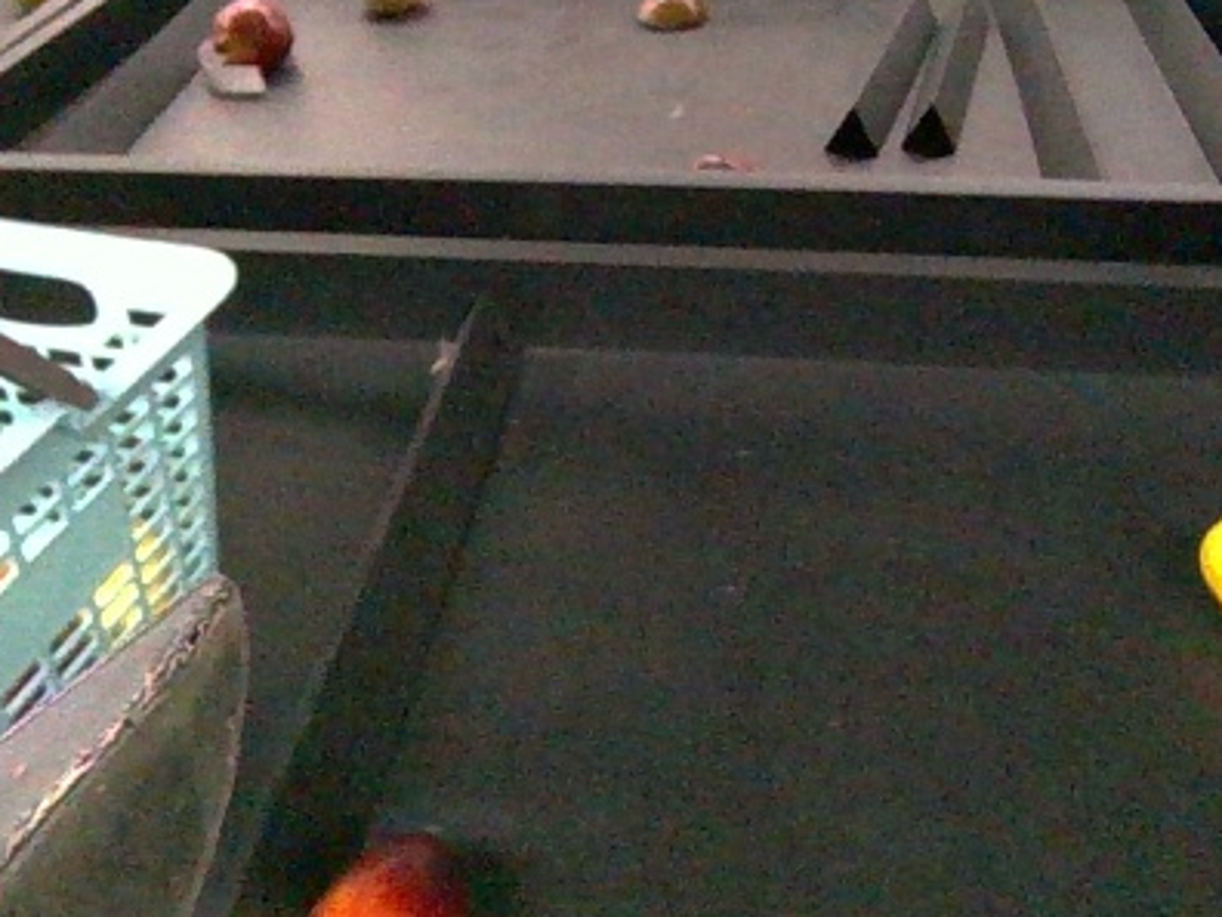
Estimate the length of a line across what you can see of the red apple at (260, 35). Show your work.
True size: about 7.7 cm
Edges: (214, 35), (291, 35)
Size in pixels = 291 - 214 = 77 px
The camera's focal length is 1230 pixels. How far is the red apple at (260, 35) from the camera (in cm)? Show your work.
Distance = focal length * true size / size in pixels = 1230 * 7.7 / 77 = 123.0 cm
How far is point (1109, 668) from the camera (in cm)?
60.8
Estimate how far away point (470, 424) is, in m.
0.741
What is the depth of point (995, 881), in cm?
51.8
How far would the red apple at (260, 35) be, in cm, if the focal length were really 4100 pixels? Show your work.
Distance = focal length * true size / size in pixels = 4100 * 7.7 / 77 = 410.0 cm
